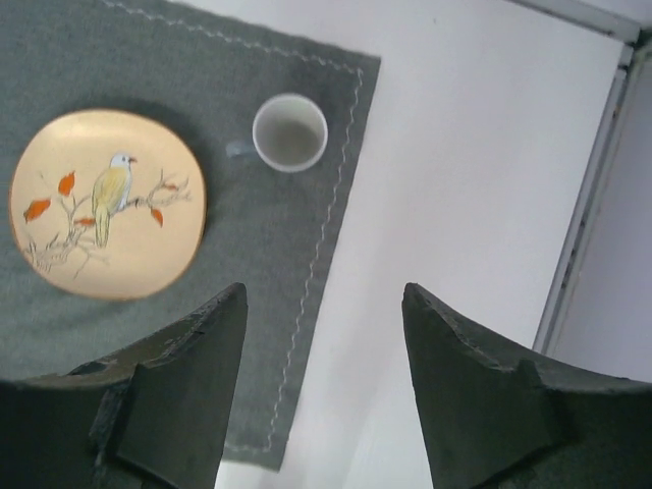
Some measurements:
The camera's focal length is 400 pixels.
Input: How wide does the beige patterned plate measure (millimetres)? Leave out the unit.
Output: 200
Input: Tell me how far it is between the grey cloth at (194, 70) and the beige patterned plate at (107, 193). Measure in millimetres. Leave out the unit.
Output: 165
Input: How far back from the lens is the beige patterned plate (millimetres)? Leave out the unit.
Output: 429
